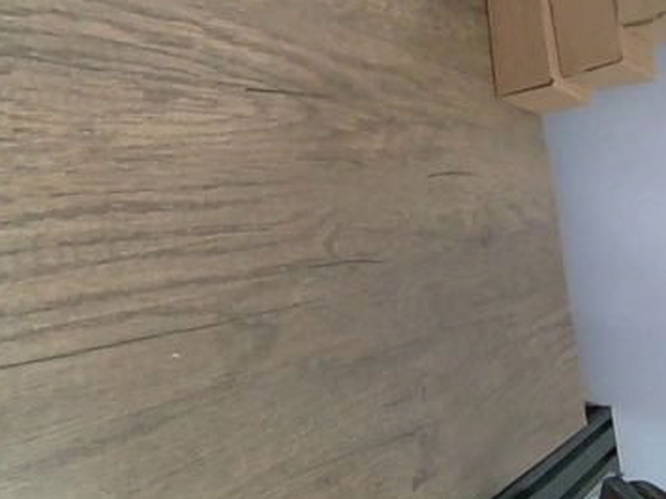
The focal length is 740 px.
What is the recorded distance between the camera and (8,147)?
289 millimetres

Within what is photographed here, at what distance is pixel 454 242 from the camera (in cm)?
57.3

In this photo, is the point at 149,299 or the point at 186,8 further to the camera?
the point at 186,8

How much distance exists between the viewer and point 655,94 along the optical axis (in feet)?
2.362

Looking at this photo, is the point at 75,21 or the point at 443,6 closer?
the point at 75,21

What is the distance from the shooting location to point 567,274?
2.587ft

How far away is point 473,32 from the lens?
64.6 centimetres

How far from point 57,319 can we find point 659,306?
62.0cm

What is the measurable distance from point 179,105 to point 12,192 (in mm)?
105

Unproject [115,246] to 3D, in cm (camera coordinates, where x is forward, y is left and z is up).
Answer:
(32.4, 9.8, 0.1)

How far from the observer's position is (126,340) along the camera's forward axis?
0.322 metres

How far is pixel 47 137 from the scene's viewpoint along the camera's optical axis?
30.4 cm

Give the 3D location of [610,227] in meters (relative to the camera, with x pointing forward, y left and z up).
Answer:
(0.758, -0.278, 0.022)

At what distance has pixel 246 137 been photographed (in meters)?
0.402

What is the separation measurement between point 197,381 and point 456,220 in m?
0.292

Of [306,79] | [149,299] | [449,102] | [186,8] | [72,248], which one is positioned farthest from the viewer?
[449,102]

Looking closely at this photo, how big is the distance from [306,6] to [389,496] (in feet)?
1.022

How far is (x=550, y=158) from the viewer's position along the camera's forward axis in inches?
30.81

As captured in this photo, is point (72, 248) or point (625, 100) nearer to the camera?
point (72, 248)

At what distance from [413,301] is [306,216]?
0.399 ft

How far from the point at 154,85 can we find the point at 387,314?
0.718ft

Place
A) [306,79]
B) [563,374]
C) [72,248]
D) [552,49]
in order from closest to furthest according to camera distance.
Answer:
[72,248] → [306,79] → [552,49] → [563,374]

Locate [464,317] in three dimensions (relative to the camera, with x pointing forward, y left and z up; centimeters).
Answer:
(56.9, -9.9, -5.2)
